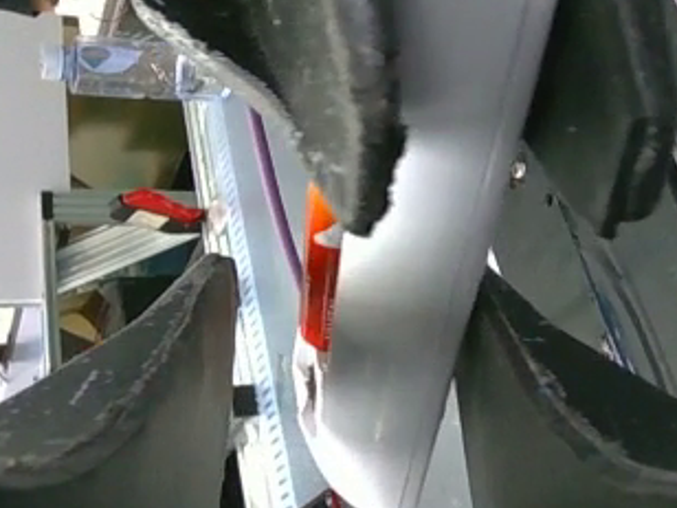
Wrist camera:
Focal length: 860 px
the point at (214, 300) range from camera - 123 millimeters.
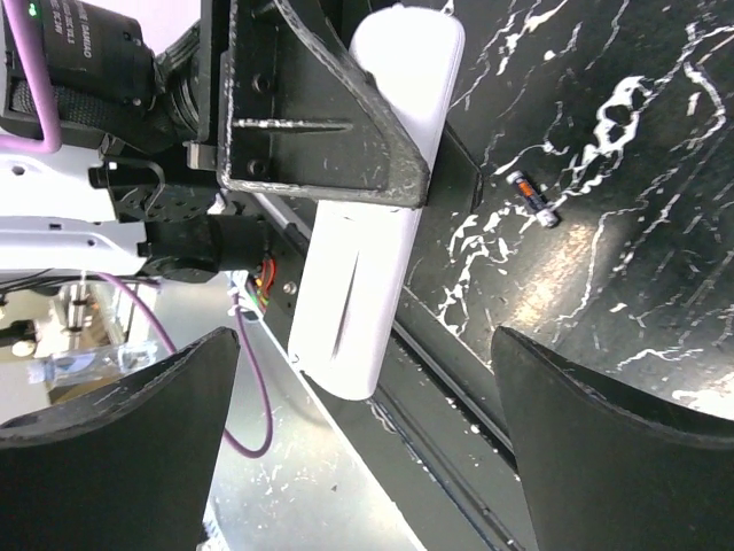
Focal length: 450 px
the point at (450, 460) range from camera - 351 millimeters.
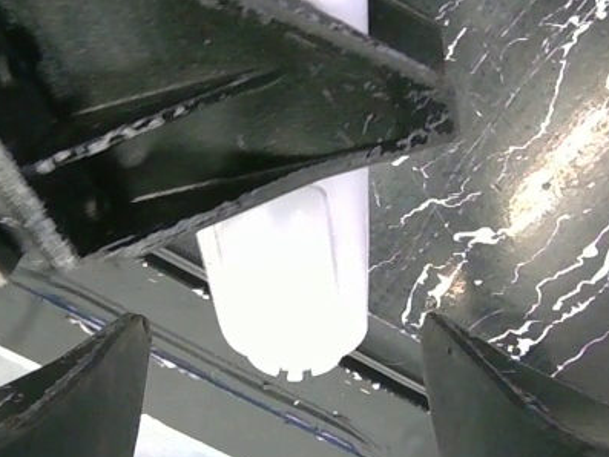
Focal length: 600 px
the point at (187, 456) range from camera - 434 millimeters.
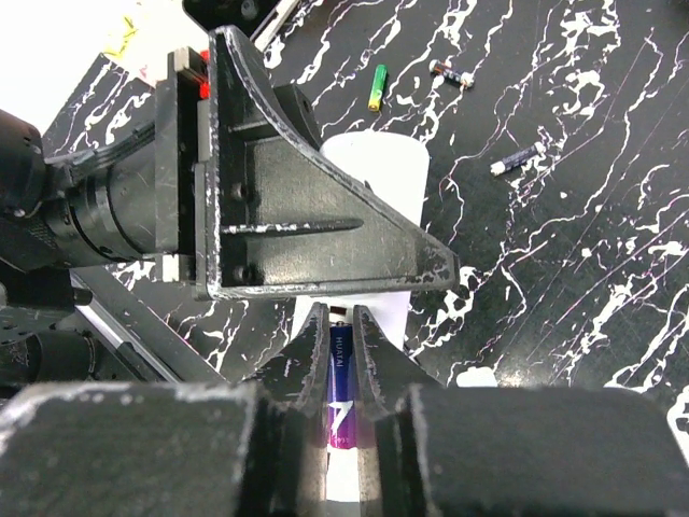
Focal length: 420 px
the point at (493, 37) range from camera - 376 millimeters.
